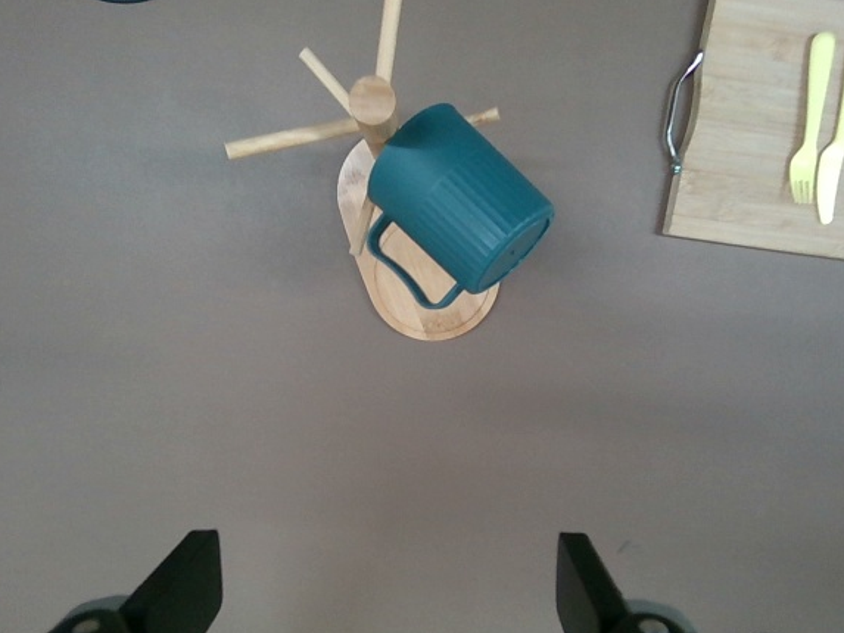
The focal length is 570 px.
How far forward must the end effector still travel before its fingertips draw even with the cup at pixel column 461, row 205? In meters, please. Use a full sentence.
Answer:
The remaining forward travel before the fingers are even with the cup at pixel column 461, row 205 is 0.188 meters.
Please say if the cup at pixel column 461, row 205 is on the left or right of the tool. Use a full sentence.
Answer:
Relative to my fingers, the cup at pixel column 461, row 205 is on my right.
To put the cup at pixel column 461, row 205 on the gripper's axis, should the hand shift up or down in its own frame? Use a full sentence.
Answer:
For pointing at the cup at pixel column 461, row 205, the required vertical shift in the gripper's own frame is up.
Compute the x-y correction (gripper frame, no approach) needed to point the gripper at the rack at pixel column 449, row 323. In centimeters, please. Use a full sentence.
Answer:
In the end effector's frame, pointing the fingers straight at the rack at pixel column 449, row 323 calls for a shift of 3.6 centimeters right and 5.3 centimeters up.
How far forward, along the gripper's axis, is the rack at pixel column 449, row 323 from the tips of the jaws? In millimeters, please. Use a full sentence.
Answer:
Along the gripper's pointing direction, the rack at pixel column 449, row 323 lies ahead of the fingertips by 438 millimeters.
